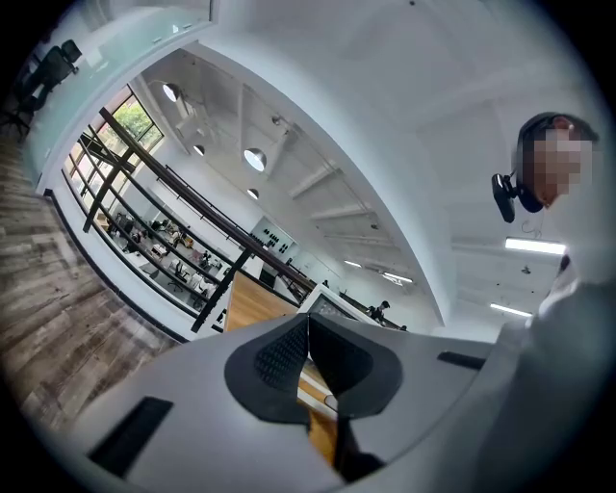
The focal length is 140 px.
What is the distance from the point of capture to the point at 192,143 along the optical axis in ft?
13.29

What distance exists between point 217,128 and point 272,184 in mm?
3081

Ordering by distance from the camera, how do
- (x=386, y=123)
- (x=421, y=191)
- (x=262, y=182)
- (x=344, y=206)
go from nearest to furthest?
1. (x=386, y=123)
2. (x=421, y=191)
3. (x=344, y=206)
4. (x=262, y=182)

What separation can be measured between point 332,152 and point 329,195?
3.60 m

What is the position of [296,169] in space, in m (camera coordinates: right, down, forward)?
(-0.326, -2.417, 4.469)

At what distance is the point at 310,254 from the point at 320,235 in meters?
0.94

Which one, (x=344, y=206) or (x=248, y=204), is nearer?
(x=344, y=206)

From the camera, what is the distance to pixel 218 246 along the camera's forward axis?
554.9cm

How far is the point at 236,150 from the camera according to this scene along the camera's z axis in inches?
192.45

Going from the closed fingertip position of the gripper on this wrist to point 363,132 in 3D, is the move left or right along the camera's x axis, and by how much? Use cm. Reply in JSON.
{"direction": "right", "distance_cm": 61.6}

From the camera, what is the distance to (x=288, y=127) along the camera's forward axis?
9.060 ft

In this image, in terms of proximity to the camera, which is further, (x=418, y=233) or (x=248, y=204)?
(x=248, y=204)

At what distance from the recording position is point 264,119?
9.948ft

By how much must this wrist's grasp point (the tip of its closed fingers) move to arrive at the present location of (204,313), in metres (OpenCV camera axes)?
(-0.779, 0.473, 0.796)

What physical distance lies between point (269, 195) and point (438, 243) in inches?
218.95

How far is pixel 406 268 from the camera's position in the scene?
14.724 feet

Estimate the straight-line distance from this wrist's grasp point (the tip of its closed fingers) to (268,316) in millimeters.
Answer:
590

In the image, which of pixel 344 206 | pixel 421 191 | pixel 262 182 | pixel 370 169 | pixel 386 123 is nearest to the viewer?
pixel 370 169

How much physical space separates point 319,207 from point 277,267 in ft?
16.58

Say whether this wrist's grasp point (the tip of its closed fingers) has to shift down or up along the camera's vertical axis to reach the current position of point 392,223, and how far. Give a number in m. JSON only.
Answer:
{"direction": "up", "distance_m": 0.293}

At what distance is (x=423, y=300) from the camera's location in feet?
13.79

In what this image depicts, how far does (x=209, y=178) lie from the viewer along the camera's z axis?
4.71m

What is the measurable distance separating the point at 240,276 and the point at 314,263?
5443 mm

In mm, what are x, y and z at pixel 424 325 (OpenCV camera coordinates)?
(3944, 2756, 3704)

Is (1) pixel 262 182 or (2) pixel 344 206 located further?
(1) pixel 262 182

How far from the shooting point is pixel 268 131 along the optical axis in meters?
3.37

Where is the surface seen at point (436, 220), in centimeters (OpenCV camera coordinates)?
(239.2, -43.8, 215.7)
